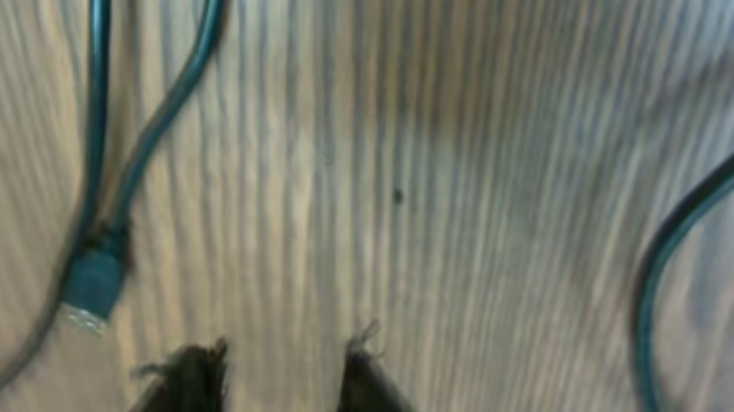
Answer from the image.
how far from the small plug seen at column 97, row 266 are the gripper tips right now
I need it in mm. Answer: 113 mm
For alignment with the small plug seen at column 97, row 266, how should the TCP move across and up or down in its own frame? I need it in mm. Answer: left: 59 mm and down: 41 mm
